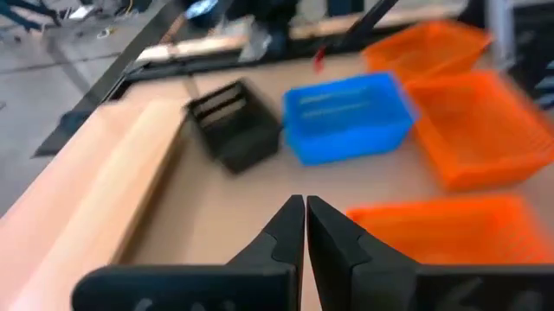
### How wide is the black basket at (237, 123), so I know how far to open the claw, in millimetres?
around 114 mm

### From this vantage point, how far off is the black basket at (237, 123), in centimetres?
around 45.8 cm

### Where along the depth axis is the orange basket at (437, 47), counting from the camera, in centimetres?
around 46.5 cm

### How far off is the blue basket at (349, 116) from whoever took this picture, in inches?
around 16.6 in

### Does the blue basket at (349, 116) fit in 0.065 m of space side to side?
no

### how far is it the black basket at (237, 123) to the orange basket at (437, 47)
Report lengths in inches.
around 14.1 in

